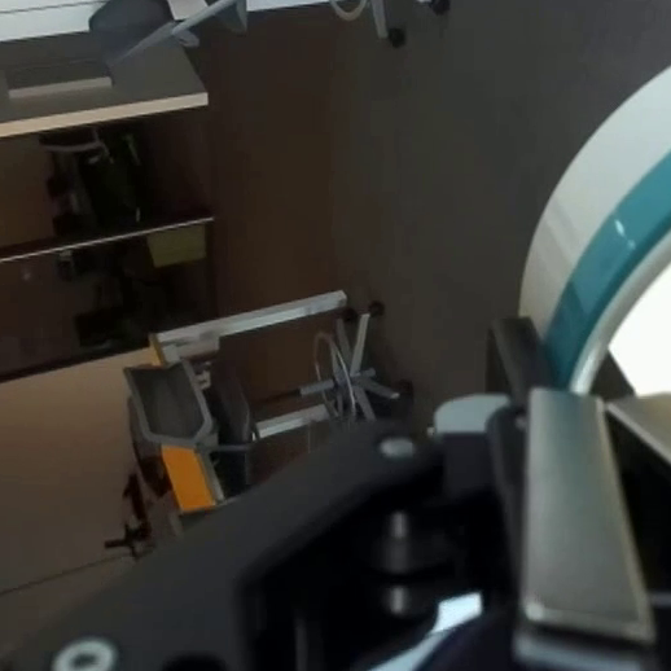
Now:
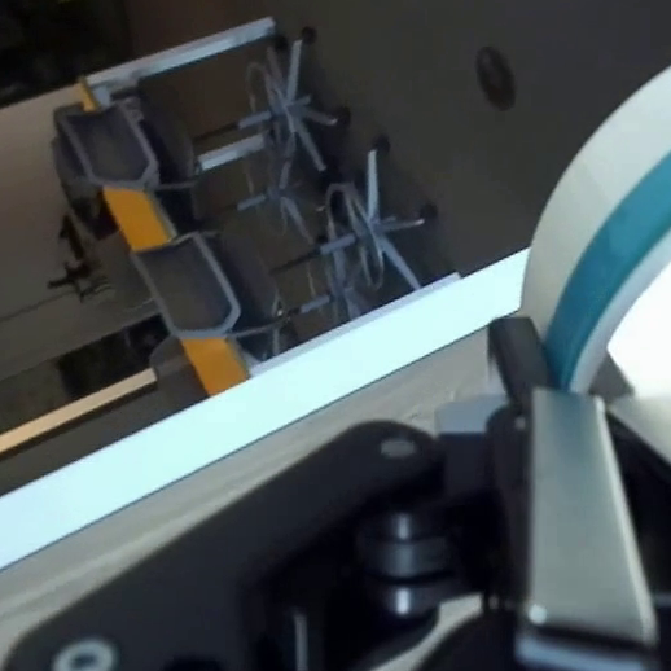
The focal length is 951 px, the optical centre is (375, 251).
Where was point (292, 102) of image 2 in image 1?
[355, 374]
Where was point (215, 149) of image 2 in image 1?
[278, 416]
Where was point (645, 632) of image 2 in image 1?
on the gripper
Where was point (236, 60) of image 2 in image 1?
[305, 329]
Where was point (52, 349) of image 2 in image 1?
hidden
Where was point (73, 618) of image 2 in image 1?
on the gripper
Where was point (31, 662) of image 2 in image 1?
on the gripper
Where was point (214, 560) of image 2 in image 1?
on the gripper
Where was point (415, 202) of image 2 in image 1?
hidden
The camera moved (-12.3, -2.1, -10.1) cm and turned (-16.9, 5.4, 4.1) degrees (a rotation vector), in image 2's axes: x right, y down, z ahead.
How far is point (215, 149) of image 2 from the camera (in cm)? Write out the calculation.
In image 1: (278, 416)
Lens distortion: small
Without the rotation = (278, 416) rotated by (16.9, -5.4, -4.1) degrees = (189, 143)
Disparity in x = 189 - 215 = -26 px
Pixels from centre = 189 - 375 = -186 px
Depth = (focal length × move right - pixels from centre × move ahead) / disparity = (951 × (-12.3) - (-186) × (-10.1)) / (-26) = (-11697.3 - 1878.6) / (-26) = -13575.9 / (-26) = 522.1 cm
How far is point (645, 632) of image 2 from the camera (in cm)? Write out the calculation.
In image 1: it moves with the camera, so can't triangulate
Estimated depth ≈ 7.5 cm
